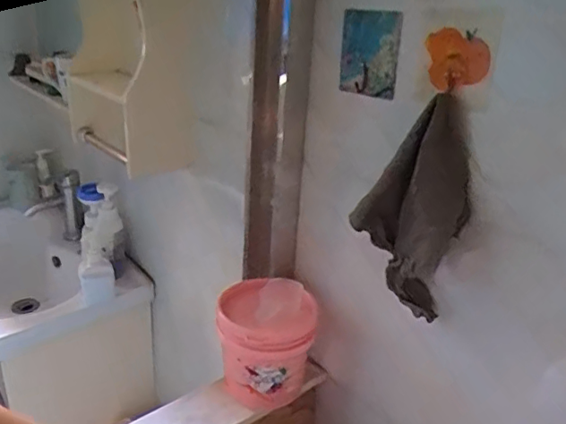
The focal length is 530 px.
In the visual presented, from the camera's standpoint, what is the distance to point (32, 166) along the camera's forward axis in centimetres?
129.1

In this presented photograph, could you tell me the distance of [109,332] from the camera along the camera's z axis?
1.038 meters

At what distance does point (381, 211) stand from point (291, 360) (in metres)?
0.218

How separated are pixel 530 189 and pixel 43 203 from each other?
98.2 centimetres

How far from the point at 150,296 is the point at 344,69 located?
707 mm

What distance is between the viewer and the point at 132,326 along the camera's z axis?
1067mm

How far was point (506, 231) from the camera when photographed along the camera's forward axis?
49.5 centimetres

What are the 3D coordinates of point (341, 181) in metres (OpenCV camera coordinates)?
(0.073, -0.039, 0.675)

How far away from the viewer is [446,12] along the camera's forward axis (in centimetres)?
51.2

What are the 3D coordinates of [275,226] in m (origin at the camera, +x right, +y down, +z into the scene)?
(-0.011, 0.021, 0.754)

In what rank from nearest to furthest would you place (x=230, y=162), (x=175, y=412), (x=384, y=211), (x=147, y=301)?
1. (x=384, y=211)
2. (x=175, y=412)
3. (x=230, y=162)
4. (x=147, y=301)

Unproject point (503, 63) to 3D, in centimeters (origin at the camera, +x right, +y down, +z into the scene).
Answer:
(18.8, -12.7, 47.0)

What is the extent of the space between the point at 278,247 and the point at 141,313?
19.08 inches

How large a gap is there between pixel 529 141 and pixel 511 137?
0.048ft

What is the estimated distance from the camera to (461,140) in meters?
0.493

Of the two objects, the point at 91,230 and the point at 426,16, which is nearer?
the point at 426,16

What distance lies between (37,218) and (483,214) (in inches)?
39.92

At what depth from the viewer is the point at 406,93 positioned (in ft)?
1.821

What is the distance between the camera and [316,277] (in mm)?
748

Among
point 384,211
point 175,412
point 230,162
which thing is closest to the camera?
point 384,211

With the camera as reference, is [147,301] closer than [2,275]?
Yes

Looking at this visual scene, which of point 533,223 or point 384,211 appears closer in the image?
point 533,223

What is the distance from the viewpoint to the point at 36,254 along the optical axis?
4.029 ft
